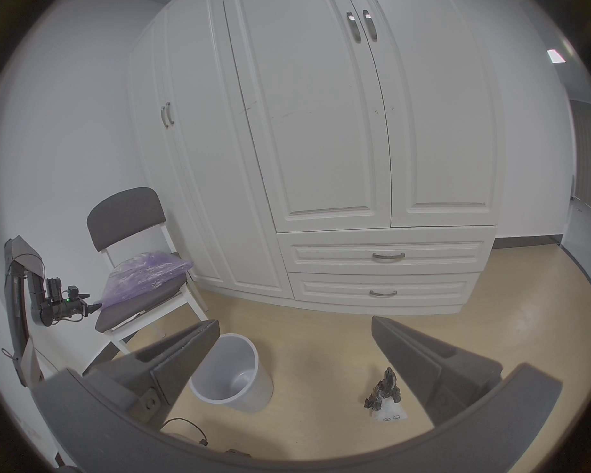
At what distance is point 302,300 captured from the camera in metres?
0.770

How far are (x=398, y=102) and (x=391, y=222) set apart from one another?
0.341 metres

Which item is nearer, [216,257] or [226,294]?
[216,257]

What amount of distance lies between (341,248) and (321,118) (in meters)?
0.412

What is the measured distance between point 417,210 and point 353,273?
1.036 ft

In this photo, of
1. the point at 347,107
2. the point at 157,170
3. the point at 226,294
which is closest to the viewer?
the point at 347,107

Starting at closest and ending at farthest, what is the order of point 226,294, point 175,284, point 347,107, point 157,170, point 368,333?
point 347,107 → point 175,284 → point 368,333 → point 157,170 → point 226,294

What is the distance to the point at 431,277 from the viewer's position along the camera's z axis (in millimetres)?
496

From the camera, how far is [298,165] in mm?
482

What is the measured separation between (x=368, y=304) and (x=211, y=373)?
67.3cm

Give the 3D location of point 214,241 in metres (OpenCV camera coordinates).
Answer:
(-0.406, 0.023, 0.773)

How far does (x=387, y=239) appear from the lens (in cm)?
49.2

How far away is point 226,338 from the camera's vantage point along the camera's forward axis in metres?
0.471

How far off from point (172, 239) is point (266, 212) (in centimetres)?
76.3

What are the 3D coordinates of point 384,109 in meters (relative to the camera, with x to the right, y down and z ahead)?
(0.231, -0.329, 0.336)

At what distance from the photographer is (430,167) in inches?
14.21

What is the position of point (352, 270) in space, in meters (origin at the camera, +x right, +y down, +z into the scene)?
(0.211, 0.127, 0.593)

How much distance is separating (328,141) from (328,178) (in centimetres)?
10.7

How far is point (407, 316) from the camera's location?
0.622m

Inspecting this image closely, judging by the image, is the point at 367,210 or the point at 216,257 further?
the point at 216,257

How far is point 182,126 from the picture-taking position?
0.525 m

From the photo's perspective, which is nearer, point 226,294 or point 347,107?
point 347,107

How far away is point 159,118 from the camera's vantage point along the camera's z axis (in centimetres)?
53.2
